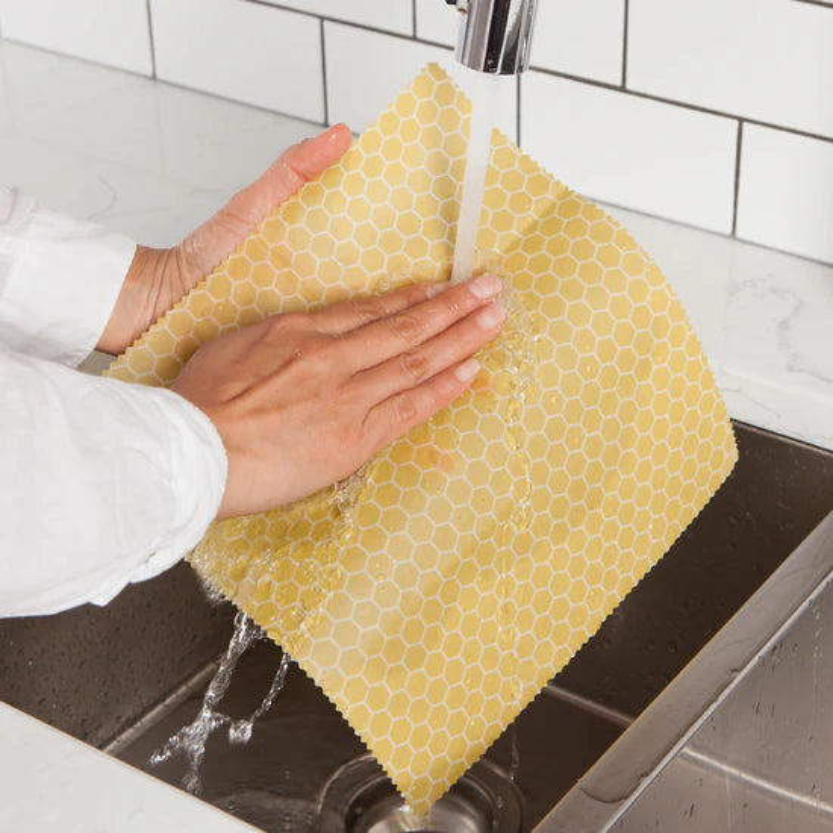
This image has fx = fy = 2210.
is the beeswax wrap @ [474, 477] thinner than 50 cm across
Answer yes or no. Yes.
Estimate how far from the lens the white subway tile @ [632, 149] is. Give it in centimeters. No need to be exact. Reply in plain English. The white subway tile @ [632, 149] lies at roughly 174 cm from the camera.
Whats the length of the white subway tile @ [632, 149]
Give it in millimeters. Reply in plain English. At full length, the white subway tile @ [632, 149] measures close to 178 mm.
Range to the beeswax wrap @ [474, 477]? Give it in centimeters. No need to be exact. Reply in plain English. In camera coordinates, the beeswax wrap @ [474, 477] has a depth of 137 cm.
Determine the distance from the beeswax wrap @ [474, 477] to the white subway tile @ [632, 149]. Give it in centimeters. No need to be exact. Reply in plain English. A string stretched from the beeswax wrap @ [474, 477] to the white subway tile @ [632, 149] would measure 46 cm.
